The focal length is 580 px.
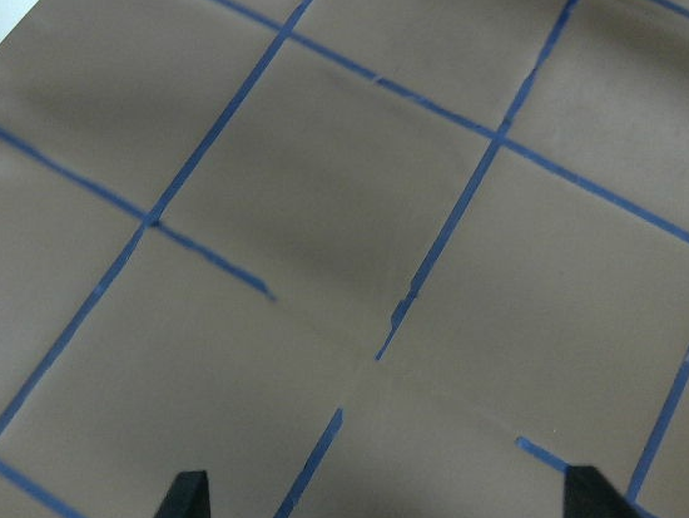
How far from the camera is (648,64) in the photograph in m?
0.558

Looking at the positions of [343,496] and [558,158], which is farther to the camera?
[558,158]

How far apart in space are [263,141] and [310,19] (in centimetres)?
13.1

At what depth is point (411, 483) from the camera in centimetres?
47.9

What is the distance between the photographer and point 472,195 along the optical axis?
52.9 cm

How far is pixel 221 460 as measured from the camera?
1.571 ft

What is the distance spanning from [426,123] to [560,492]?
34.1 centimetres

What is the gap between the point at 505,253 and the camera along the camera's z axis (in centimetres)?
51.9

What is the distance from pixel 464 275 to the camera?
51.4cm

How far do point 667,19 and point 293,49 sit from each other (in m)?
0.364

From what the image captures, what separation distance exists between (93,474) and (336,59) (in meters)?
0.426

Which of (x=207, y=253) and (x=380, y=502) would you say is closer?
(x=380, y=502)

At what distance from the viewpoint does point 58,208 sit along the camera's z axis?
1.698 ft

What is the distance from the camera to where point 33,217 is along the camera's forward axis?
0.515m

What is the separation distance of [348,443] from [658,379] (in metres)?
0.272

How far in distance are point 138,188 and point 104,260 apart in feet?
0.232

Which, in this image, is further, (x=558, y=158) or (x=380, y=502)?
(x=558, y=158)

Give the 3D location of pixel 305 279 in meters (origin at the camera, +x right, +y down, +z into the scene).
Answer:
(-0.035, 0.018, 0.510)

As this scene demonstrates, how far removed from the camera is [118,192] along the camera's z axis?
52.2 centimetres

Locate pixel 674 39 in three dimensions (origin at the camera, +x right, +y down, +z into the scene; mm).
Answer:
(319, -212, 564)

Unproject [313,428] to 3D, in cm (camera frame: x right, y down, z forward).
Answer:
(-2.6, 14.2, 48.5)
